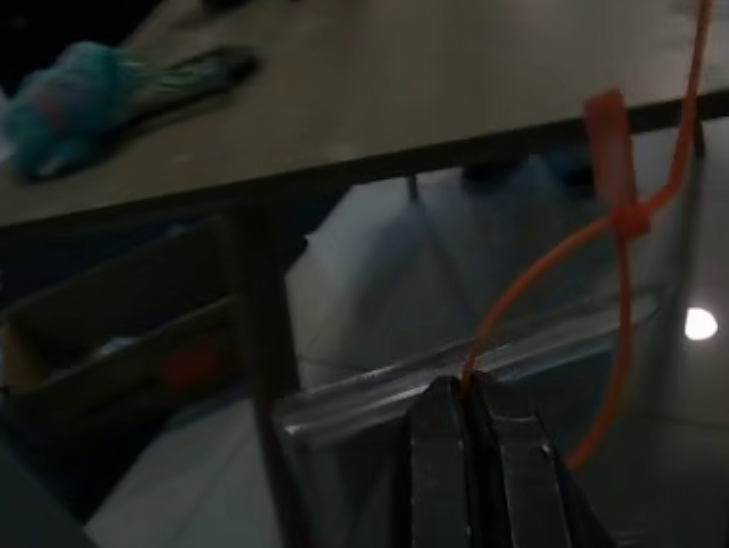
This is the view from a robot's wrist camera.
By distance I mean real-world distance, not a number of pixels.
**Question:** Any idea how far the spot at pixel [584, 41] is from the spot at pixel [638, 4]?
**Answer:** Looks like 48mm.

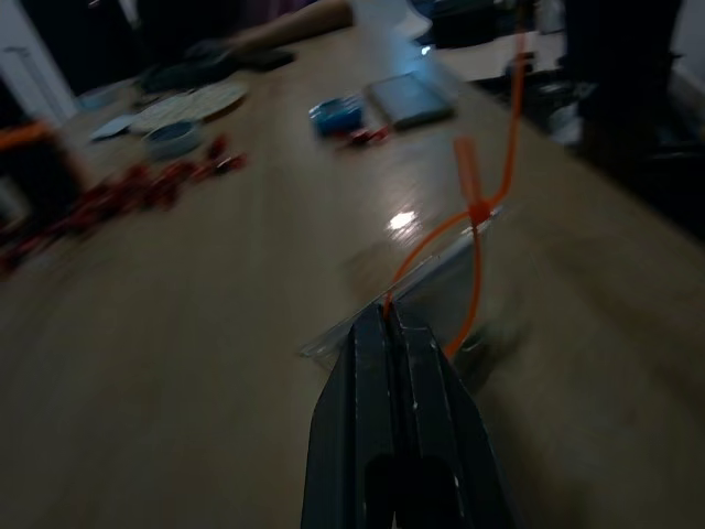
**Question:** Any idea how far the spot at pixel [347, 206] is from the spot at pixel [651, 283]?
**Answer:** Looks like 218mm.

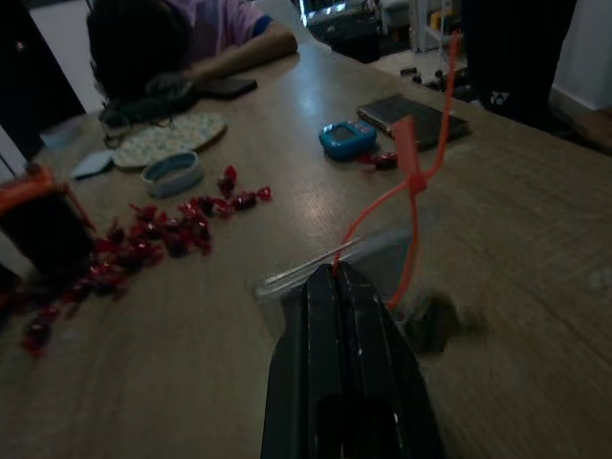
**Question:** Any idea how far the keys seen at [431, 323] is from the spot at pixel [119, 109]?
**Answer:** Looks like 807mm.

